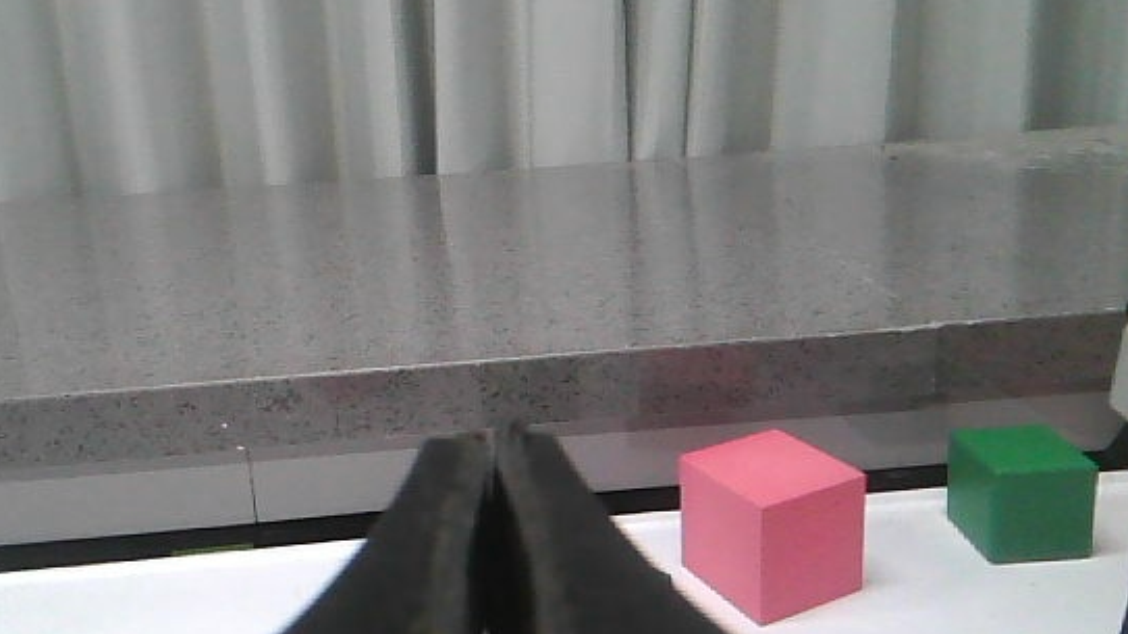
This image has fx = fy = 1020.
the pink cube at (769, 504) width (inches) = 3.2
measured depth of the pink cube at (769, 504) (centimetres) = 44.5
